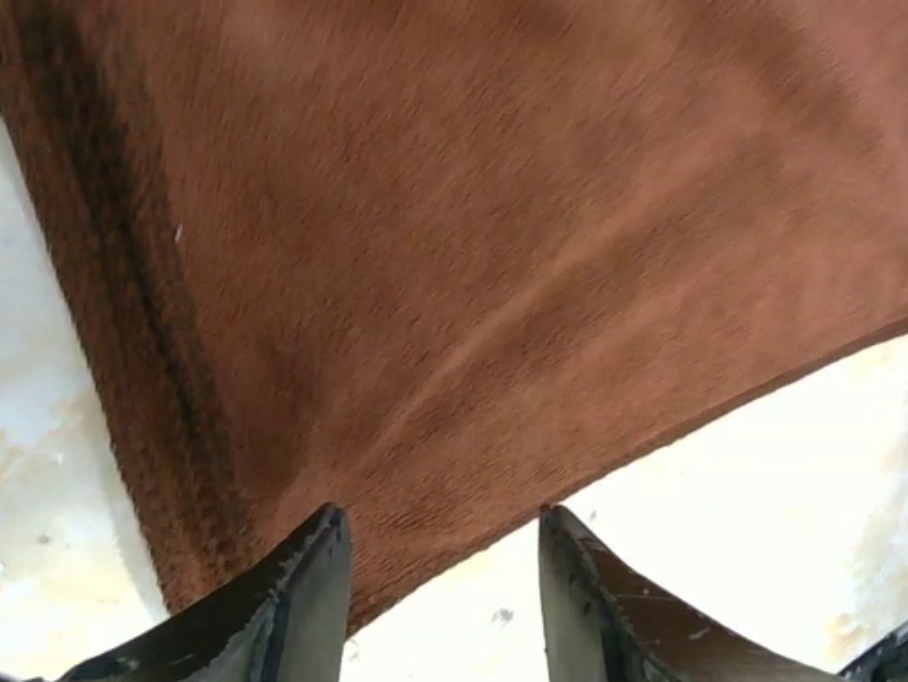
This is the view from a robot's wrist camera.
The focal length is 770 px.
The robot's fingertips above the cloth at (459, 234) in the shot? No.
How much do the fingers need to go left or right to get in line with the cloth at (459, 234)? Something like 0.4 cm to the right.
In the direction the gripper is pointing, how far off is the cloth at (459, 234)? I'd say 6.0 cm.
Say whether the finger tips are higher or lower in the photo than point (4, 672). In the photo, the finger tips appear higher than point (4, 672).
